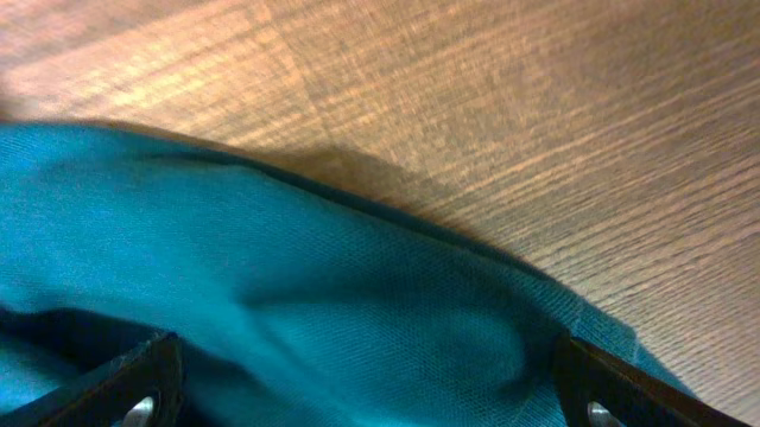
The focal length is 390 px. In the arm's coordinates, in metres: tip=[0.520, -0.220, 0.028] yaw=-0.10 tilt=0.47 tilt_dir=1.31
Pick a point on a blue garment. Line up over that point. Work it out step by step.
Blue garment: at (354, 319)
Where the gripper would land: (371, 336)
Gap right in the image ≈ -0.005 m
Gap up in the image ≈ 0.004 m
Image right, in the arm's axes = (cos(yaw), sin(yaw)) = (cos(-0.10), sin(-0.10)) = (0.995, -0.100)
Image up, in the arm's axes = (-sin(yaw), cos(yaw)) = (0.100, 0.995)
Move = gap right × image right + gap up × image up = -0.005 × (0.995, -0.100) + 0.004 × (0.100, 0.995) = (-0.005, 0.004) m
Target = tip + move = (0.520, -0.220) + (-0.005, 0.004) = (0.515, -0.216) m
Length of the move = √((-0.005)² + 0.004²) = 0.006 m
Lined up before the move (within 0.02 m)? 0.006 < 0.02, so yes
